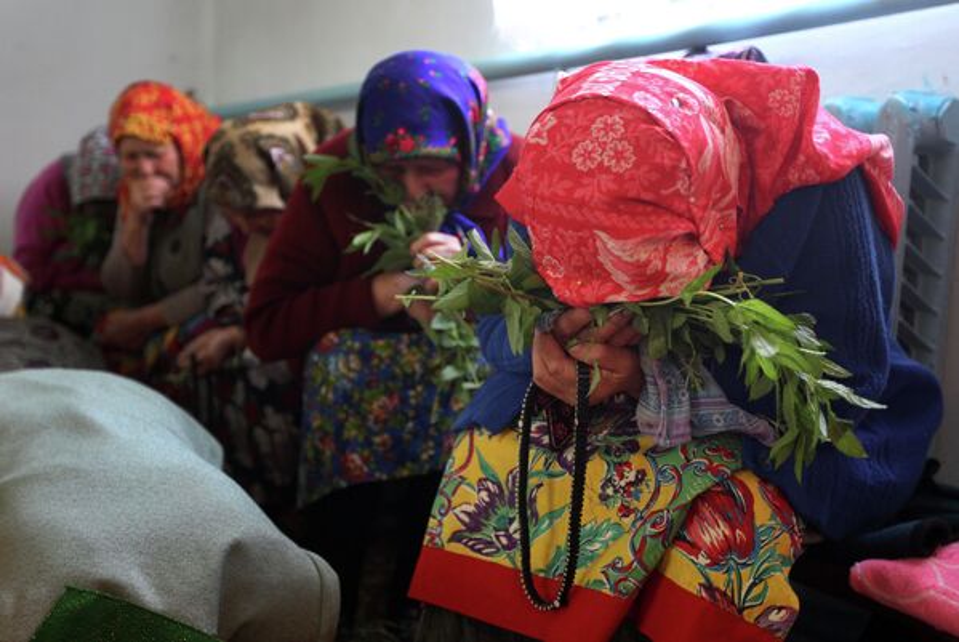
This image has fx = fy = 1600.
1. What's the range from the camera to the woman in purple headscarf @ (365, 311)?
2.5 meters.
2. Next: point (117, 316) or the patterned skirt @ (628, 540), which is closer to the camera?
The patterned skirt @ (628, 540).
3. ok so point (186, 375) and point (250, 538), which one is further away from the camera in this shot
Point (186, 375).
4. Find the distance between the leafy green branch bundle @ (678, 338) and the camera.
1.7 meters.
